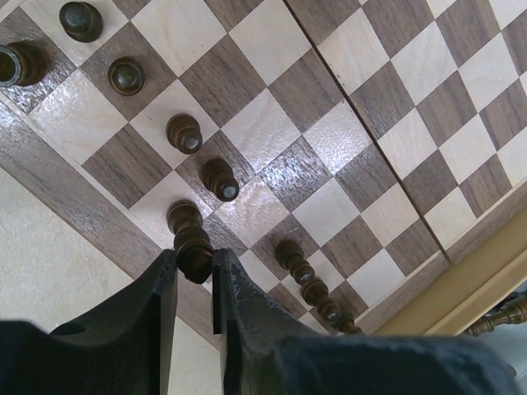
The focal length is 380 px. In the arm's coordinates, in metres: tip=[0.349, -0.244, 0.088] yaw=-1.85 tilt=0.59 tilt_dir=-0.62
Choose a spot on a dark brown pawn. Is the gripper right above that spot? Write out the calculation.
Dark brown pawn: at (219, 180)
Going straight down, the gripper lands at: (201, 257)
Error right in the picture ≈ 0.013 m
Error up in the picture ≈ 0.024 m
Picture right, in the arm's axes = (cos(yaw), sin(yaw)) = (cos(-1.85), sin(-1.85)) = (-0.276, -0.961)
Picture up, in the arm's axes = (-sin(yaw), cos(yaw)) = (0.961, -0.276)
Move = error right × picture right + error up × picture up = 0.013 × (-0.276, -0.961) + 0.024 × (0.961, -0.276) = (0.019, -0.019) m
Target = tip + move = (0.349, -0.244) + (0.019, -0.019) = (0.368, -0.263) m
Length of the move = √(0.019² + (-0.019)²) = 0.027 m
Lined up (within 0.02 m)? 0.027 ≥ 0.02, so no
